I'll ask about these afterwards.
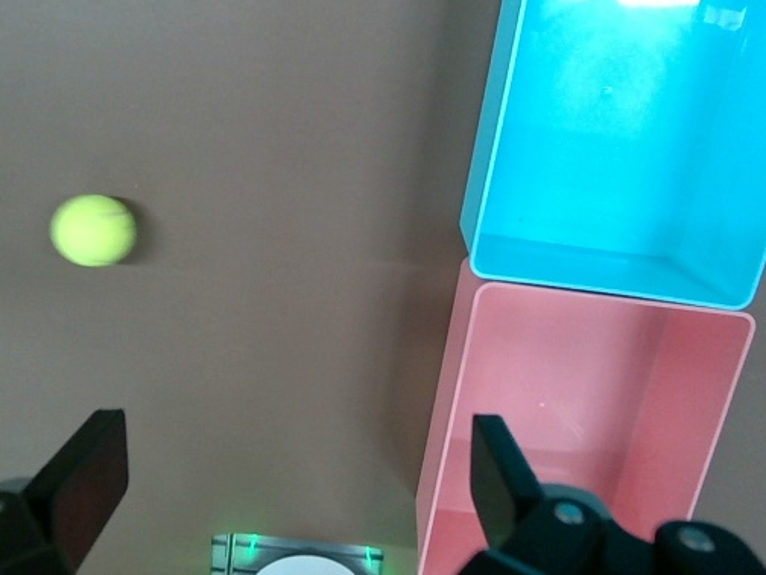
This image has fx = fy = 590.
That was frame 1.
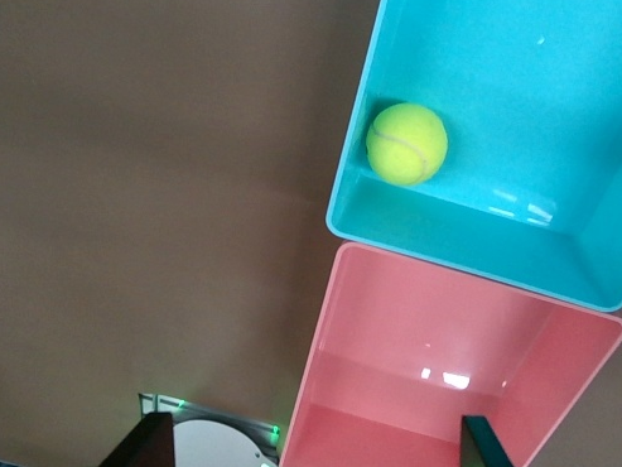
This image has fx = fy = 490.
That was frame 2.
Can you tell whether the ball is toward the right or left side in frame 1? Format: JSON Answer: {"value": "left"}
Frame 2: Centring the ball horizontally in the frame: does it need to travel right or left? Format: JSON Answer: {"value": "left"}
